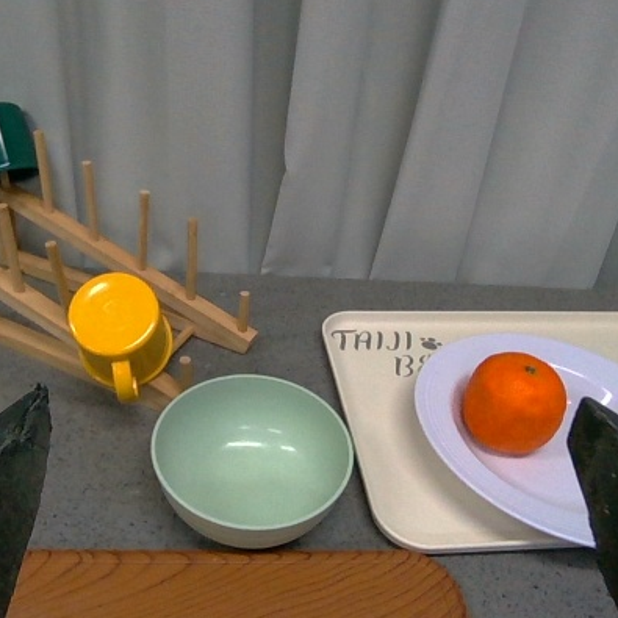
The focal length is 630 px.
How far forward of the tool tip is the plate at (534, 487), along the tool axis? No need to be exact.
approximately 26 centimetres

How much should the hand move in the plane at right angles to the fingers to point right at the plate? No need to be exact.
right: 21 centimetres, down: 29 centimetres

How far is the orange laterally from where the fingertips are? No need to be exact.
right: 19 centimetres

Tool tip moves 20 centimetres along its heading. Still short of the orange afterwards? Reply YES or NO.
YES

